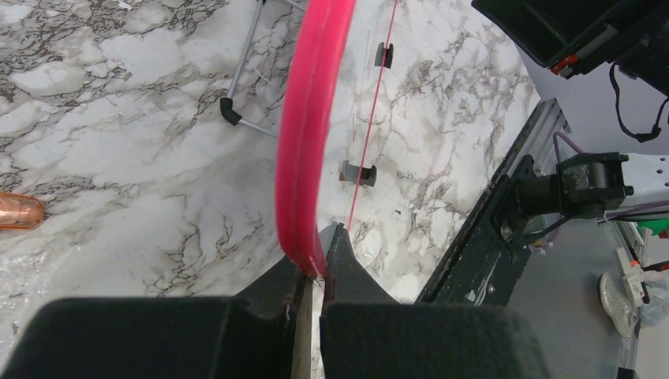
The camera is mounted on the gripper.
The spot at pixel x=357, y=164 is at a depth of 38.3 cm.
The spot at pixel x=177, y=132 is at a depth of 27.6 cm.
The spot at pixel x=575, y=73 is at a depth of 26.7 cm.
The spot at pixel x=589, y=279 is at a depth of 69.8 cm.
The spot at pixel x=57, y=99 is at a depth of 23.3 cm.
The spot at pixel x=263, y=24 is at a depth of 34.1 cm.
